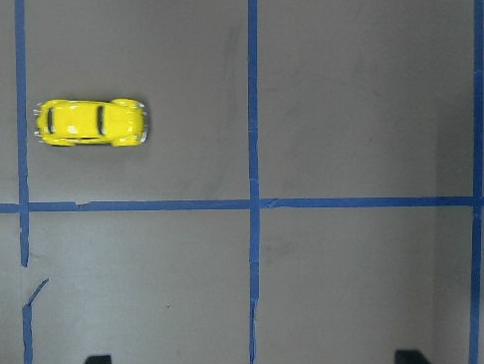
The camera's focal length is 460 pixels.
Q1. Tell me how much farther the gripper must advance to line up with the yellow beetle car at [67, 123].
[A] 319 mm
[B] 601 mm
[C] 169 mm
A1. [A] 319 mm

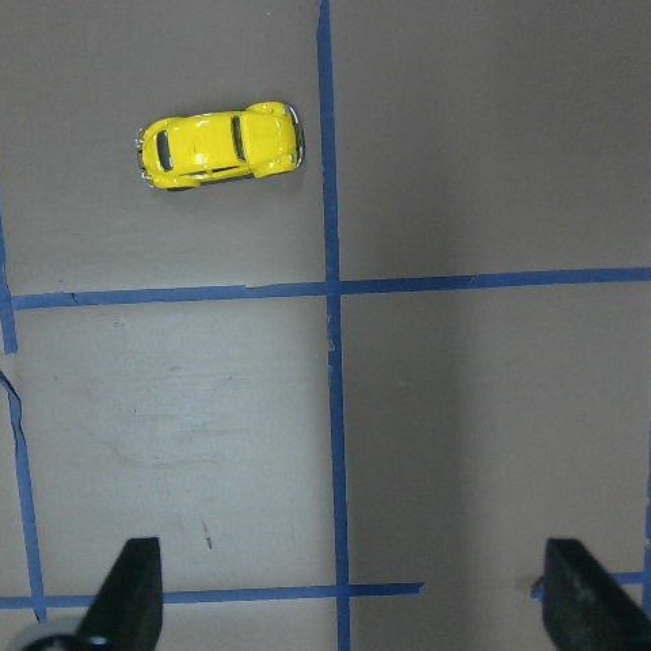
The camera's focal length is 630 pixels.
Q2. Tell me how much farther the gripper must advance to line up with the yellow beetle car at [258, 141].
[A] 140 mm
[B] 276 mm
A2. [B] 276 mm

